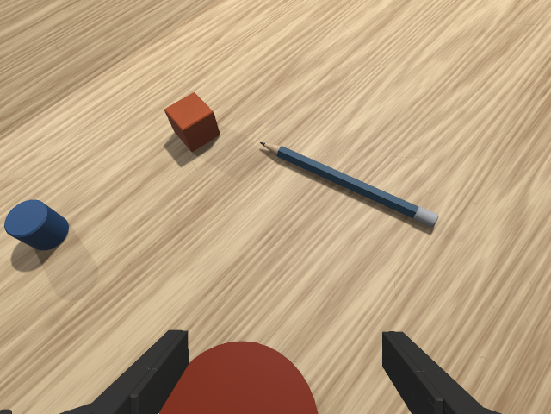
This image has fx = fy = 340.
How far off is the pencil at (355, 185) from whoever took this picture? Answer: About 25.4 cm.
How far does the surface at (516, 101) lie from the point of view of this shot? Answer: About 29.8 cm.
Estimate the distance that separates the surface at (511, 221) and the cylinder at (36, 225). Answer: About 33.4 cm.
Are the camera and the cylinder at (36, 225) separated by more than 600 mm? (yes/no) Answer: No.
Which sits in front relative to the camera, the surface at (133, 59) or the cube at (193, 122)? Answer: The cube at (193, 122).
